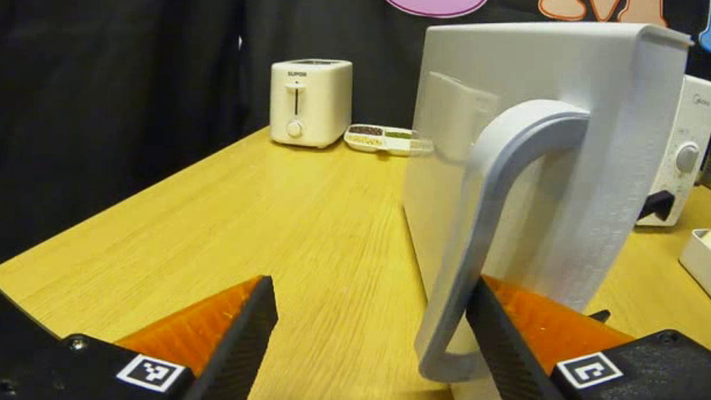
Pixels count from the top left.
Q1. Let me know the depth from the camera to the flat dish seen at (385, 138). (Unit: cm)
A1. Somewhere near 70.6 cm.

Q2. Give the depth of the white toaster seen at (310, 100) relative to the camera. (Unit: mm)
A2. It's about 595 mm away.

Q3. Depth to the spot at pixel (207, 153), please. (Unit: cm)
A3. It's about 77.7 cm away.

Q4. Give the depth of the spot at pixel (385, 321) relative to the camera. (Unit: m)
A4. Looks like 0.277 m.

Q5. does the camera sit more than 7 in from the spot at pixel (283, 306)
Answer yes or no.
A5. Yes.

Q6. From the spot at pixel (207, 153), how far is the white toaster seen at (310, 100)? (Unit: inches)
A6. About 12.7 in apart.

